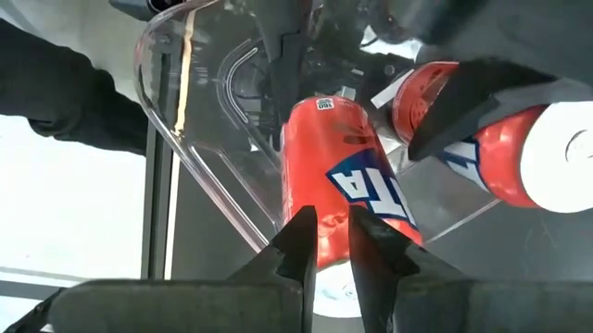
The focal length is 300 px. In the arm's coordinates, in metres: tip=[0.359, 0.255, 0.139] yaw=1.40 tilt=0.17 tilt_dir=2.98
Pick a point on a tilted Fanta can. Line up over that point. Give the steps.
Tilted Fanta can: pixel (347, 176)
Spot straight below the gripper: (327, 212)
Error right in the image ≈ 0.009 m
Error up in the image ≈ 0.012 m
Image right, in the arm's axes = (cos(yaw), sin(yaw)) = (cos(1.40), sin(1.40)) = (0.170, 0.985)
Image up, in the arm's axes = (-sin(yaw), cos(yaw)) = (-0.985, 0.170)
Move = error right * image right + error up * image up = 0.009 * (0.170, 0.985) + 0.012 * (-0.985, 0.170) = (-0.010, 0.011) m
Goal = tip + move = (0.359, 0.255) + (-0.010, 0.011) = (0.349, 0.266) m
Length of the move = sqrt((-0.010)^2 + 0.011^2) = 0.015 m
Lined up to begin with (within 0.02 m)? 0.015 < 0.02, so yes
